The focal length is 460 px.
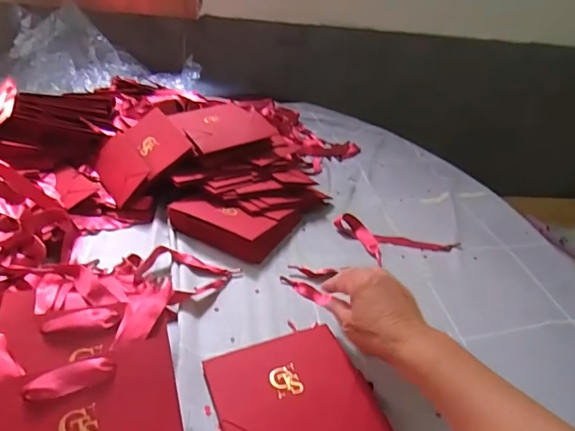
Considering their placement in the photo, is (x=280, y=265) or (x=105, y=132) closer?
(x=280, y=265)

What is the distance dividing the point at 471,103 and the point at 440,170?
0.596 meters

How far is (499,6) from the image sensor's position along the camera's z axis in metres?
1.291

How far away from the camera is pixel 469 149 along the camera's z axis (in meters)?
1.479

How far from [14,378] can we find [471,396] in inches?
13.45

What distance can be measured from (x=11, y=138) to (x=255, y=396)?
0.525m

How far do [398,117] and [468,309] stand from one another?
103.6cm

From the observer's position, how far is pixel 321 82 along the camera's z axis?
1.488 m

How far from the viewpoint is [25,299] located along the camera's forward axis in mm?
417

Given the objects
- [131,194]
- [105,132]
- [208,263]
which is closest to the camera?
[208,263]

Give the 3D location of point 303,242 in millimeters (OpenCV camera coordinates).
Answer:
(24, 39, 667)

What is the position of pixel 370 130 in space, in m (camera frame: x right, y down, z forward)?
(0.201, -0.205, 1.107)

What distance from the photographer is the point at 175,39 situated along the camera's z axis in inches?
49.39

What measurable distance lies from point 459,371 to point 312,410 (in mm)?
139

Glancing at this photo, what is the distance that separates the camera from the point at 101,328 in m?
0.406

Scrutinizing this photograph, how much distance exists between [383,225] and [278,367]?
35.4 cm

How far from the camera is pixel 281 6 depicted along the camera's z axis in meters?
1.430

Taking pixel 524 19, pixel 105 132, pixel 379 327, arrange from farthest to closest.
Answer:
pixel 524 19 → pixel 105 132 → pixel 379 327

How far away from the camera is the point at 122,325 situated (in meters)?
0.405

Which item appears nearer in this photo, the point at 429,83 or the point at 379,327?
the point at 379,327

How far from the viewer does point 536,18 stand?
4.052 ft

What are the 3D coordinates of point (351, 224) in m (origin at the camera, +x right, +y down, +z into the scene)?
(0.100, 0.014, 0.707)

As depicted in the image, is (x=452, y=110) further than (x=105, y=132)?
Yes
